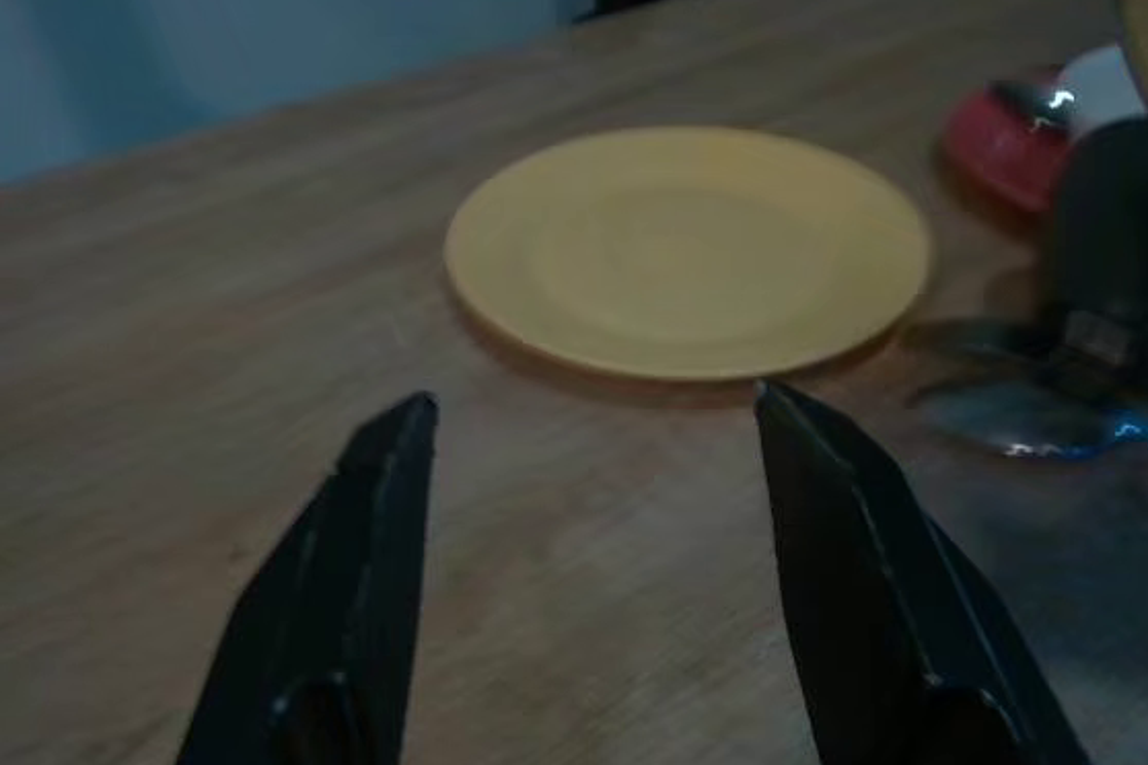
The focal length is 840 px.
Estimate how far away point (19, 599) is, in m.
0.259
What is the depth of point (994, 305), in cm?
33.5
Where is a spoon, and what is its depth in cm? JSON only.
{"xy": [1013, 418], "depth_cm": 28.1}
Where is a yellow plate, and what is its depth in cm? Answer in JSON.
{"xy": [657, 253], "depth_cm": 38.6}
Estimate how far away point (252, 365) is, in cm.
34.8
